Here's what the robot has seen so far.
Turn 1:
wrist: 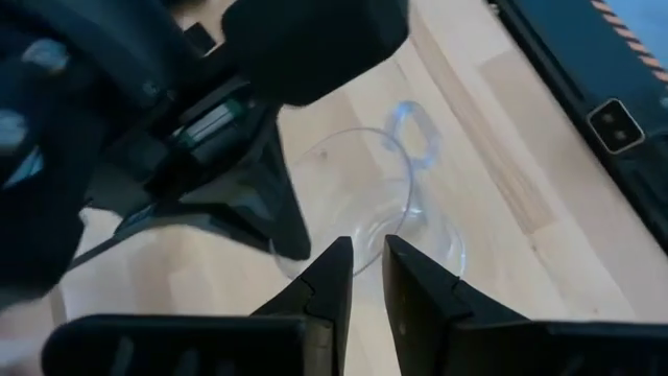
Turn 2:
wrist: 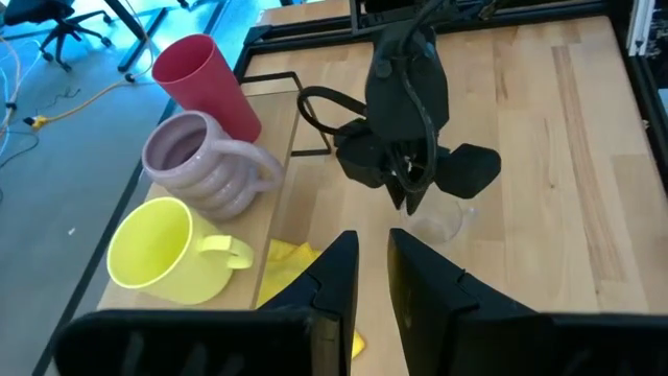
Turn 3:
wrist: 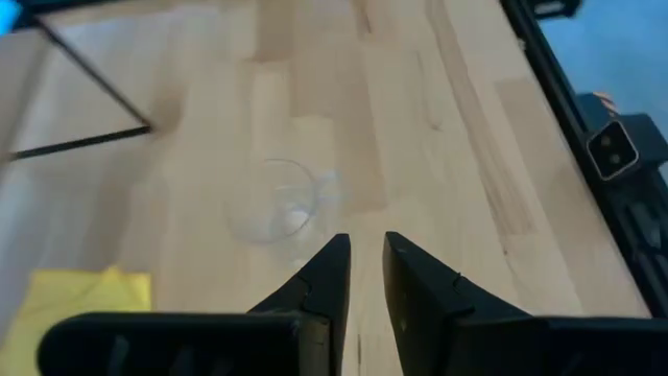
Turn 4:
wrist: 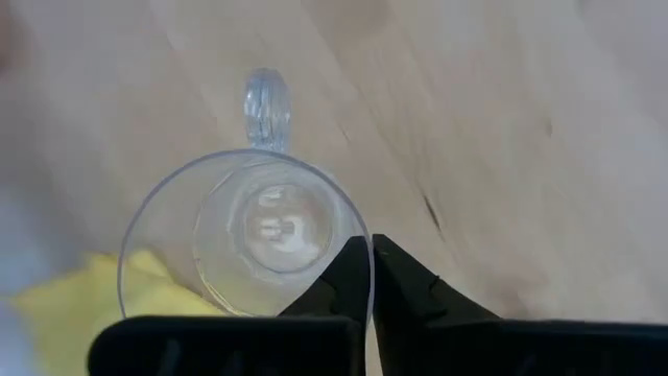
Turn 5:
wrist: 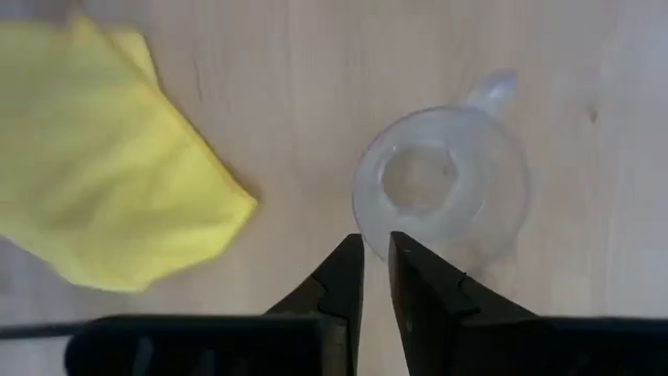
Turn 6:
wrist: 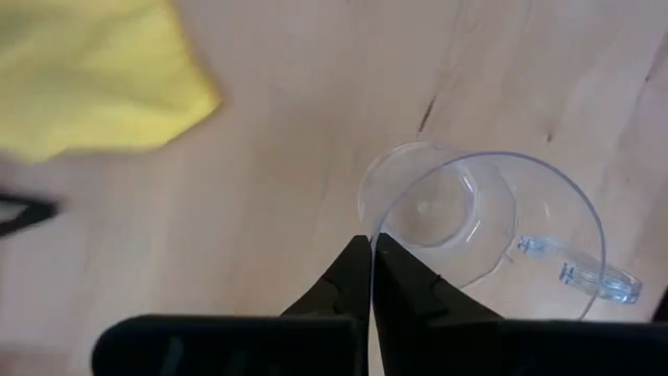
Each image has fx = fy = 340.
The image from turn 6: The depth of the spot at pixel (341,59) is 205mm.
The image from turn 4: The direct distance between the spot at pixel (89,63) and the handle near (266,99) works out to 146mm.
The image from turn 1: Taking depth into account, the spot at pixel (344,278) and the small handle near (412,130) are 318mm apart.
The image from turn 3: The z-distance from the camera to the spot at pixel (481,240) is 305mm.
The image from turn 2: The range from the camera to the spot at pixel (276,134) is 447mm.
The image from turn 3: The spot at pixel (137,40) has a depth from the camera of 513mm.
